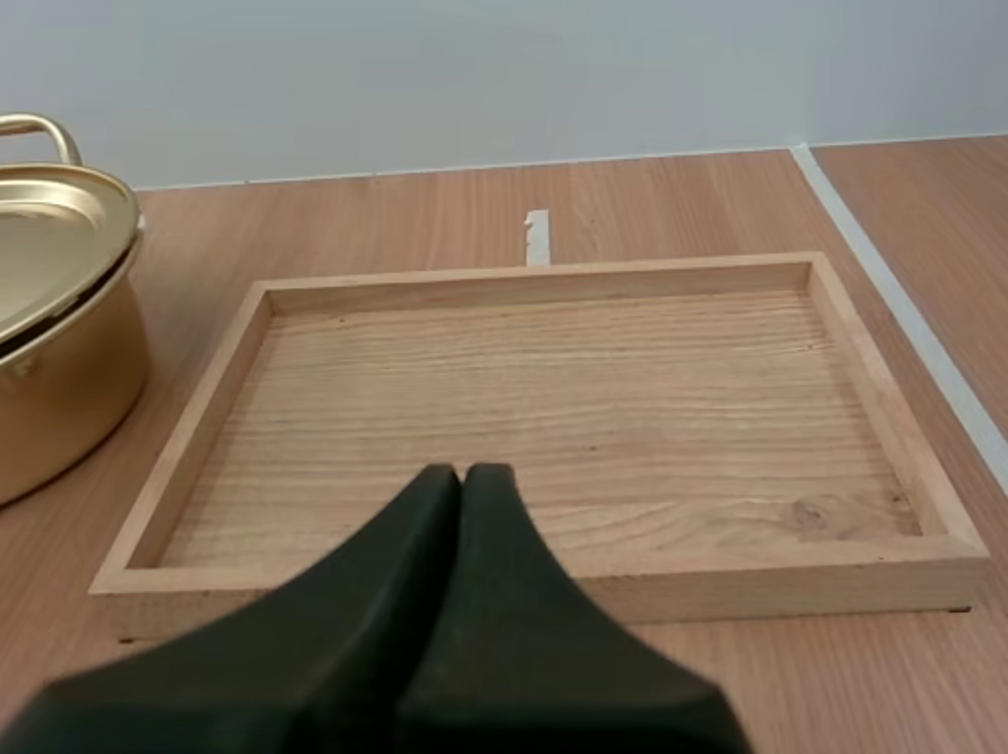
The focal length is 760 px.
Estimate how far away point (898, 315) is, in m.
0.340
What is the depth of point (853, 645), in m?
0.218
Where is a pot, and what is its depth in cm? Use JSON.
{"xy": [32, 356], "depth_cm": 25.3}
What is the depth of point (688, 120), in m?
0.466
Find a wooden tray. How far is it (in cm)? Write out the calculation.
Location: (700, 421)
Endpoints: (156, 464), (917, 428)
Size in pixels = sqrt((917 - 156)^2 + (464 - 428)^2) = 762 px
Physical size ≈ 26.0 cm
Depth = focal length * physical size / size in pixels = 760 * 26.0 / 762 = 25.9 cm
